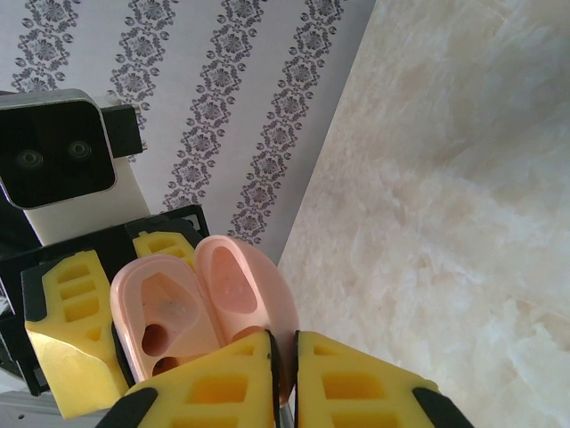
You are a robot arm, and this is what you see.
Input: How far off is the spot at <419, 369> from whoever took this picture? Answer in a sentence.
Output: The spot at <419, 369> is at a depth of 26.6 cm.
Input: The spot at <382, 18> vs the spot at <501, 237>: is the first one nearer the camera?
Output: No.
Input: Determine whether the spot at <394, 382> or the spot at <451, 254> is closer to the camera. Answer in a sentence.
Output: The nearer to the camera, of the spot at <394, 382> and the spot at <451, 254>, is the spot at <394, 382>.
Input: how far away is the spot at <207, 144> from the camera in this shot
Answer in a sentence.
Output: The spot at <207, 144> appears at a camera distance of 64.1 cm.
